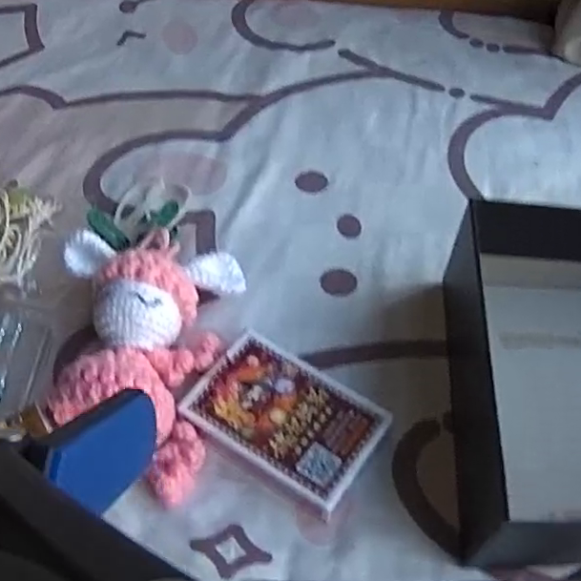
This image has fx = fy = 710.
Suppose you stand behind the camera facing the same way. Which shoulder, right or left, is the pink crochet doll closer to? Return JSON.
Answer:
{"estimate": "left"}
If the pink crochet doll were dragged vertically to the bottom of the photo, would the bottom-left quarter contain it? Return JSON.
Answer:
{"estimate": "yes"}
